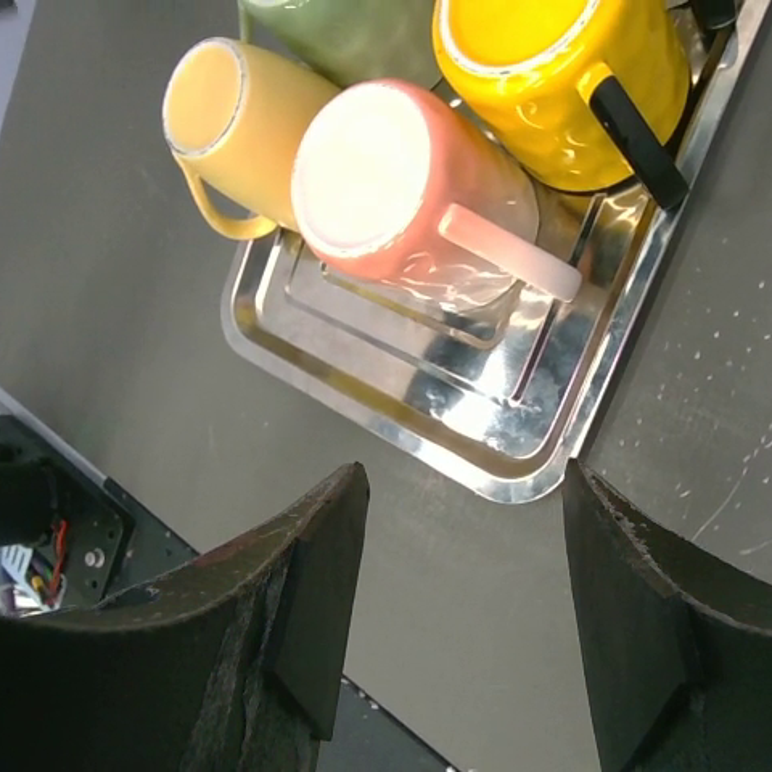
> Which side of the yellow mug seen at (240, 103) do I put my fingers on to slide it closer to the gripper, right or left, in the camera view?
left
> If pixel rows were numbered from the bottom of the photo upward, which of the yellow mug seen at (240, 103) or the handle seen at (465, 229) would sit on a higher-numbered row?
the yellow mug
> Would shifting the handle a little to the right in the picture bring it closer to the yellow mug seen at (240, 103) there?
no
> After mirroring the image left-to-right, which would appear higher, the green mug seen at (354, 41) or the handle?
the green mug
